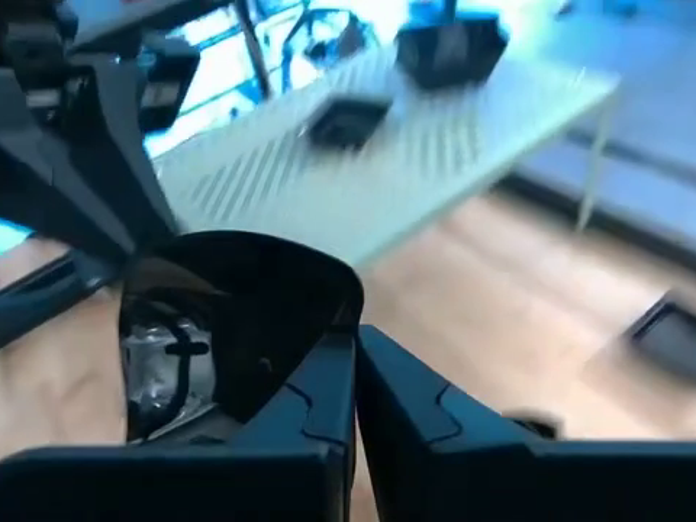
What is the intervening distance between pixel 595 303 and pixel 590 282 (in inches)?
0.97

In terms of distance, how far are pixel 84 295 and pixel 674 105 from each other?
2.40 metres

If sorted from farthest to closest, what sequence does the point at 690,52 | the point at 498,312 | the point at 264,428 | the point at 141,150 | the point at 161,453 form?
the point at 690,52
the point at 498,312
the point at 141,150
the point at 264,428
the point at 161,453

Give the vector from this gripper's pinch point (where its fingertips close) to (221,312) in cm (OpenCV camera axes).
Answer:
(-4.0, -0.4, 2.5)

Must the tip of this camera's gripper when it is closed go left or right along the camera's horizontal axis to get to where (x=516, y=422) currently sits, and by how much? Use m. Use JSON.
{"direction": "right", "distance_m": 0.110}

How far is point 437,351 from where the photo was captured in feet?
1.31

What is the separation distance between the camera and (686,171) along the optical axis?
1775 millimetres

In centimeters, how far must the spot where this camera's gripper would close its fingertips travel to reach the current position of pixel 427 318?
32.5

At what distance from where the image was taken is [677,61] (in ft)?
7.62

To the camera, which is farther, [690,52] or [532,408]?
[690,52]

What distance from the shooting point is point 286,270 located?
0.13m

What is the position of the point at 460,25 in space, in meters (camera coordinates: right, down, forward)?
(0.093, -0.198, 0.399)

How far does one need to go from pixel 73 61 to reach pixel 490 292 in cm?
36.6

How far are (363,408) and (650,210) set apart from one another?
1885mm

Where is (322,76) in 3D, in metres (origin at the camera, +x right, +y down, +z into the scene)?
(-0.026, -0.182, 0.462)

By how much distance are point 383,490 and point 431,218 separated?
234 millimetres

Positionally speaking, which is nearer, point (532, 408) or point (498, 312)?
point (532, 408)

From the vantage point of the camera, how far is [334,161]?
1.152ft

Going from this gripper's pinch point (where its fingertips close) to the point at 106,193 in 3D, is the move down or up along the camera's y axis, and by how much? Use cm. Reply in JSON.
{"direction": "up", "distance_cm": 4.7}

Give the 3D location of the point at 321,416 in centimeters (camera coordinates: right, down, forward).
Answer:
(-0.4, 2.1, 6.4)

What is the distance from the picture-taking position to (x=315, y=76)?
46.4cm

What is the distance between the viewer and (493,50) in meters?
0.37

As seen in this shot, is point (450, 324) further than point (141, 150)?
Yes

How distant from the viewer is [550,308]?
0.41 meters

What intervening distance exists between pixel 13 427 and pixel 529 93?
53.1 centimetres

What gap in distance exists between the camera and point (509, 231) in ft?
1.59

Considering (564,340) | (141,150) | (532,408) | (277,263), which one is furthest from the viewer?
(564,340)
